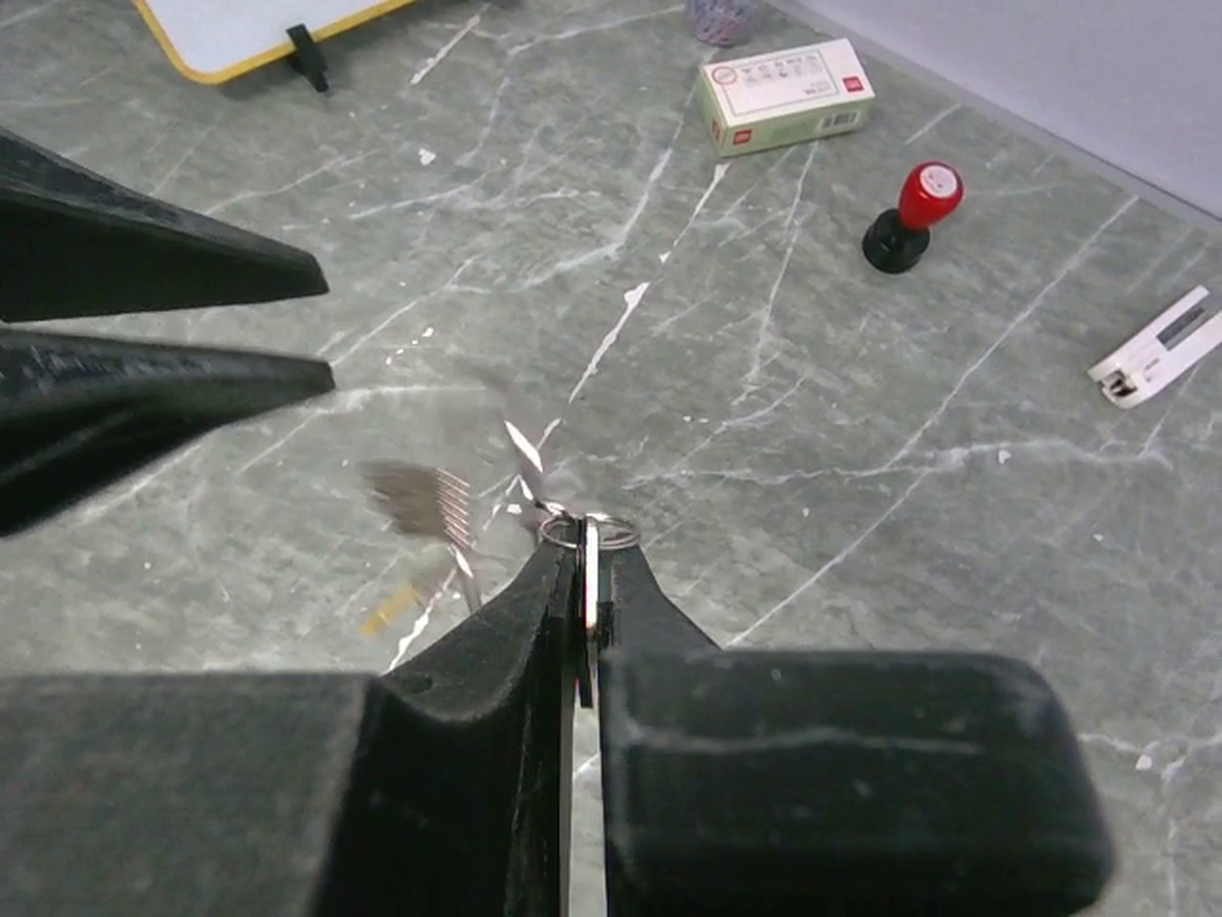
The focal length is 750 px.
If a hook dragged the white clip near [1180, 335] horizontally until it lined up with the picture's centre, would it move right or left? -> Left
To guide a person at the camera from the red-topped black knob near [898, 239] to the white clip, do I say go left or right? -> Right
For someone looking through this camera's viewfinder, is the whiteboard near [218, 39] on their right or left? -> Left
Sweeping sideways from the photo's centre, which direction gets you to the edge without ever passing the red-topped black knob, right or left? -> Left
